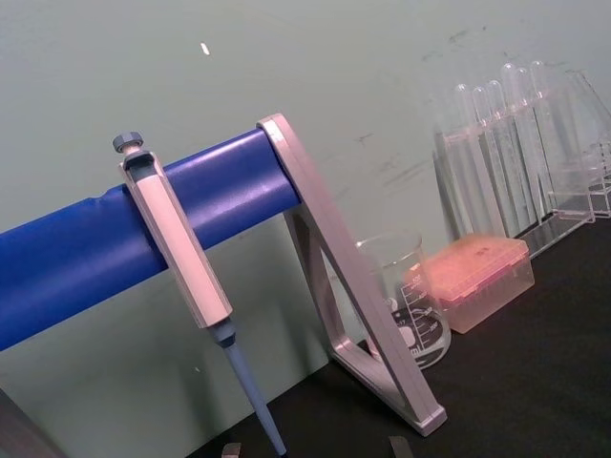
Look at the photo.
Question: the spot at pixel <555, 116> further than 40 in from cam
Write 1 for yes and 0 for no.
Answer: 0

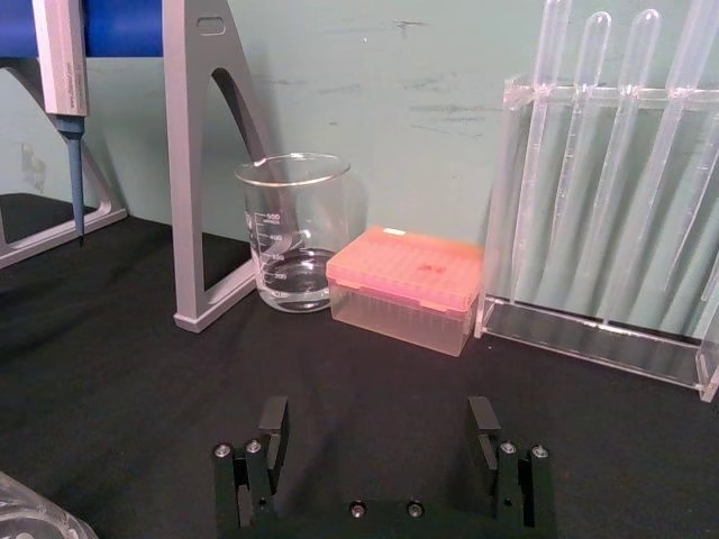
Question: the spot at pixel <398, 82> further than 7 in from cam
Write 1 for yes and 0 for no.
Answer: 1

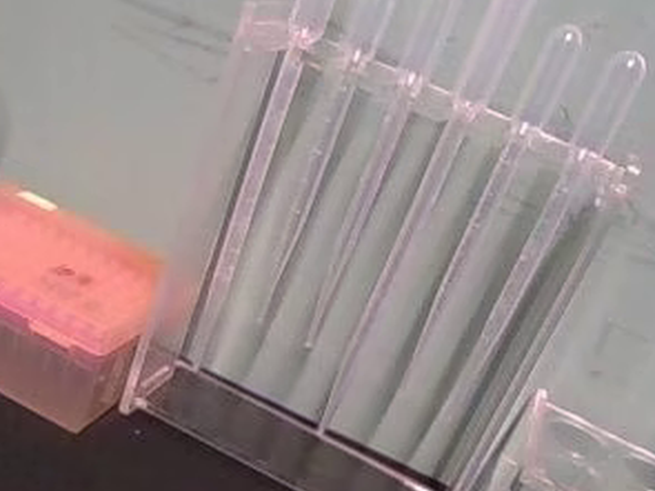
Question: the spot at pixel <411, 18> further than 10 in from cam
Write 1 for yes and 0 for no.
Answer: 1

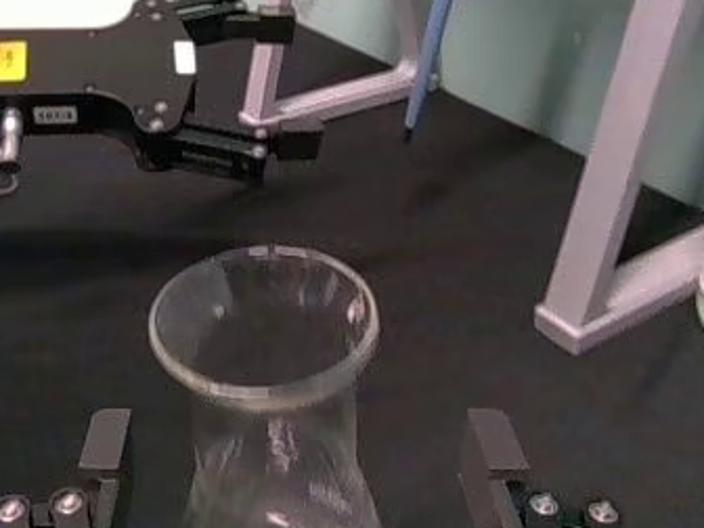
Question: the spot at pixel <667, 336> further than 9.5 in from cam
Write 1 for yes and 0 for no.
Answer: 1

